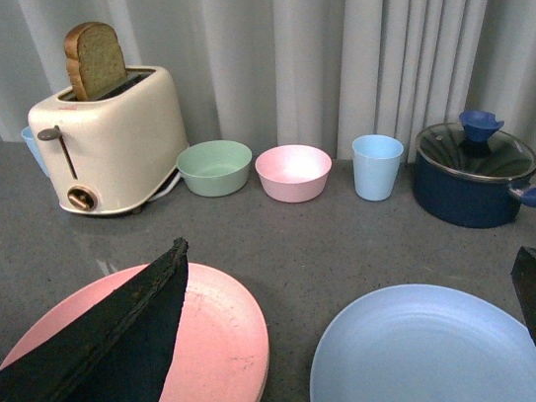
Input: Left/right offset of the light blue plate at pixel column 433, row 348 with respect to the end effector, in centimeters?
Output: 10.7 cm to the right, roughly.
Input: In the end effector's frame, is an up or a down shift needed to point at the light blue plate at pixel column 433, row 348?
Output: Move down.
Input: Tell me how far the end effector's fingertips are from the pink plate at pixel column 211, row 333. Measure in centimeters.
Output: It measures 33.9 cm.
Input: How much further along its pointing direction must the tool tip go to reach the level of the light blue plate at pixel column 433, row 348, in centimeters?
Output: 16.7 cm forward.
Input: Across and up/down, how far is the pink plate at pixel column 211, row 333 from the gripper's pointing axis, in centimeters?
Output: You'd move 11.1 cm to the left and 26.5 cm down.
